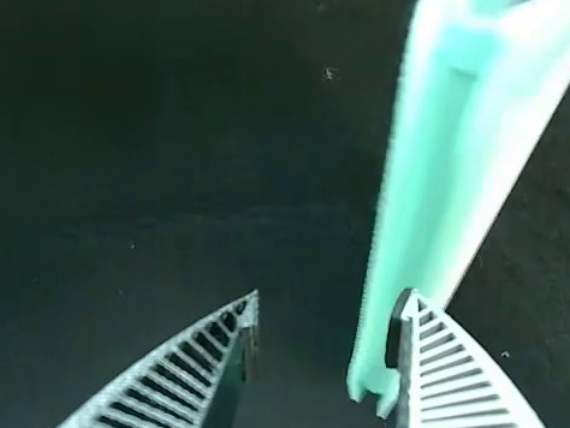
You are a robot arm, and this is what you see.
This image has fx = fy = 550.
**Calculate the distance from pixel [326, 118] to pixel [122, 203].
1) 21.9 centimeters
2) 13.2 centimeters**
2

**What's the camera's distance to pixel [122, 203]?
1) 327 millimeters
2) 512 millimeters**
1

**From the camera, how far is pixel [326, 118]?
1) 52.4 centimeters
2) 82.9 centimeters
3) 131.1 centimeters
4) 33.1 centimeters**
4

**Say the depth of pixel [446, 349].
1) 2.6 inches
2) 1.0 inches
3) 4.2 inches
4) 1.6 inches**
3

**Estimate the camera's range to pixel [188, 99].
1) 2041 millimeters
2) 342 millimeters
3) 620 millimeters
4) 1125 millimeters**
2

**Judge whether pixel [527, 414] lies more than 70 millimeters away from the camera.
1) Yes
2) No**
1

